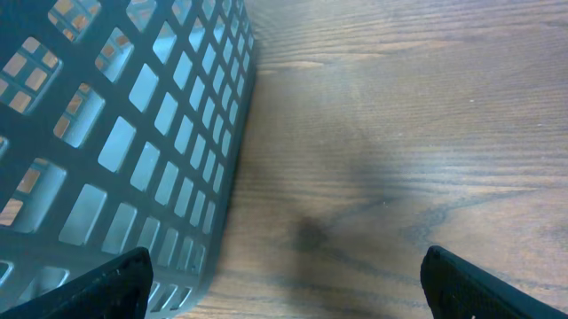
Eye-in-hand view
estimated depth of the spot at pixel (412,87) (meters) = 0.305
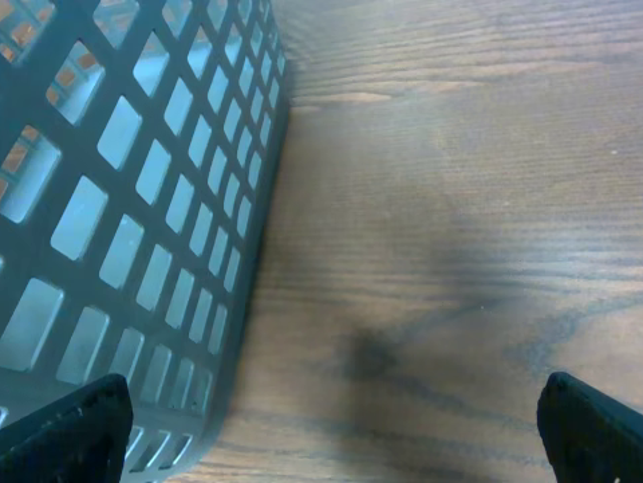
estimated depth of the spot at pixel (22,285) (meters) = 0.113
